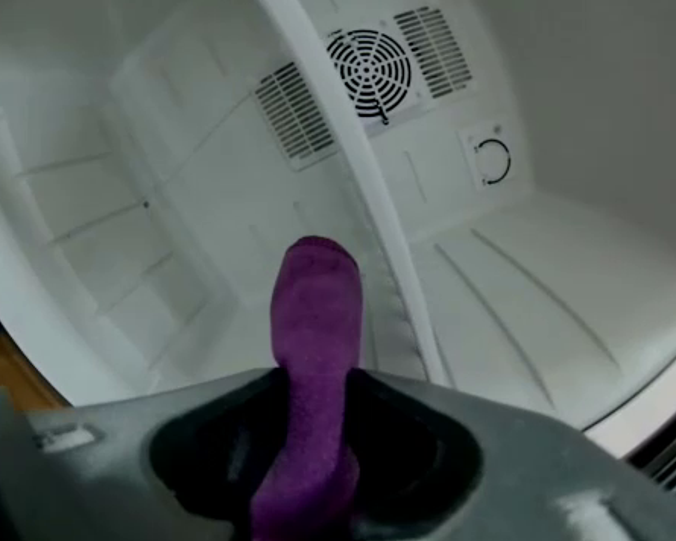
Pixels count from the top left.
Operator: For my depth test, please say which of the round fan grille at (377, 69) and the purple cloth at (315, 303) is the farther object.
Robot: round fan grille
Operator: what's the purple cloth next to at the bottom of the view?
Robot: It's between the black jaws of the gripper.
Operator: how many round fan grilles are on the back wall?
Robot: There is one round fan grille.
Operator: Using depth, how far is the surface at (451, 386) from the point at (322, 91)? Give it in meters.
Robot: 0.130
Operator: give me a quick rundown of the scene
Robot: The camera looks into an empty white appliance interior, probably a fridge or freezer, with a divider running through it and vents on the back wall. In the foreground a gripper with black jaws is holding a purple cloth.
Operator: How far are the purple cloth at (315, 303) and the round fan grille at (377, 69) from each other? Give it in meters.
Robot: 0.197
